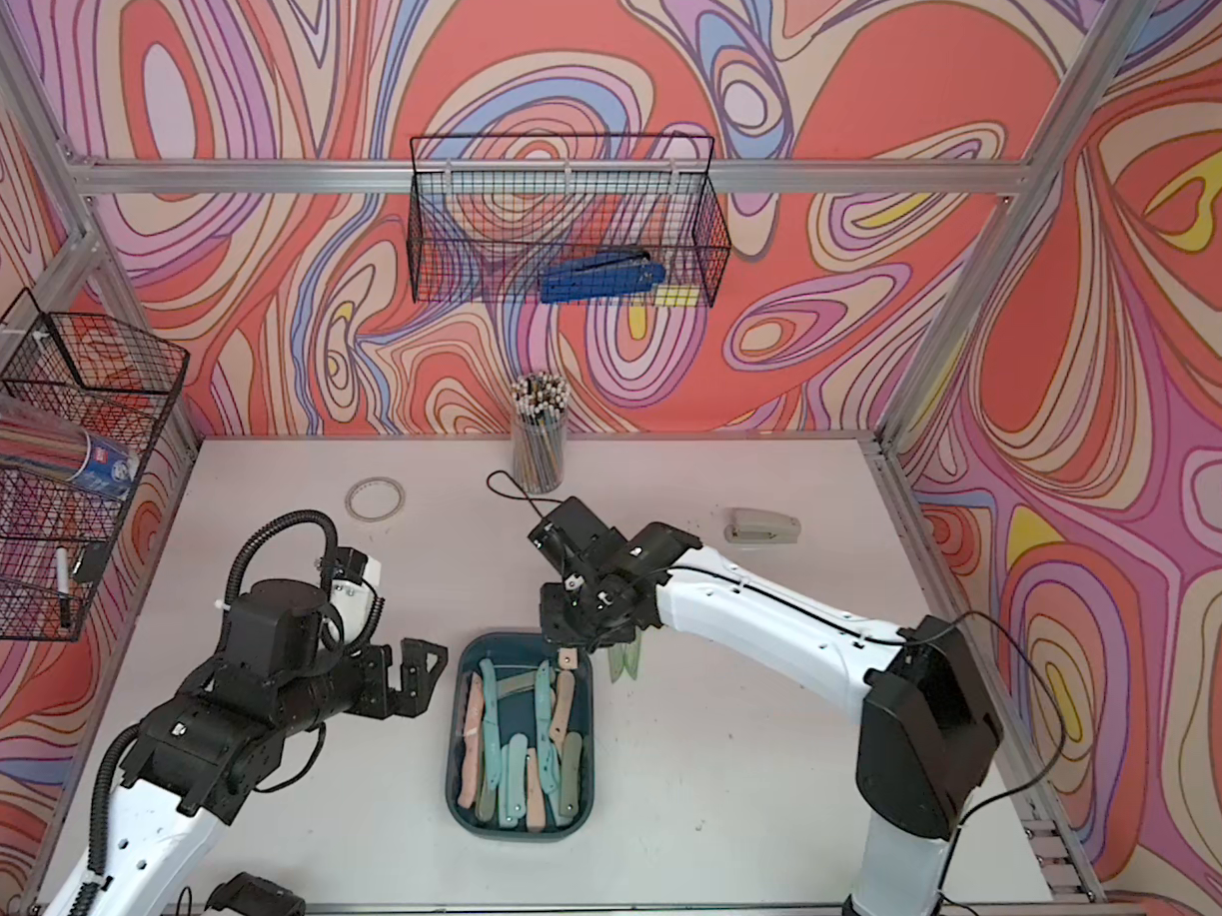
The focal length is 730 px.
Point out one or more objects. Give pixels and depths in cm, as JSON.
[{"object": "masking tape roll", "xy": [403, 498], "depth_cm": 114.7}]
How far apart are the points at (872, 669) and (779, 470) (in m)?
0.754
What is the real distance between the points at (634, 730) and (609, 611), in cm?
35.2
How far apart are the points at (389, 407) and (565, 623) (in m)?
0.589
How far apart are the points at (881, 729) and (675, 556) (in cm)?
20.3
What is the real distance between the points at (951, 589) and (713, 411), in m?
0.451
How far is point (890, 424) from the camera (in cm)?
123.8
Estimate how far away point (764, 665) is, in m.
0.562
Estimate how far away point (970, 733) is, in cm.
49.9
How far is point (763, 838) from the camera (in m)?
0.841
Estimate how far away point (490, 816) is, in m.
0.834
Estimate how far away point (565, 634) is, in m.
0.776
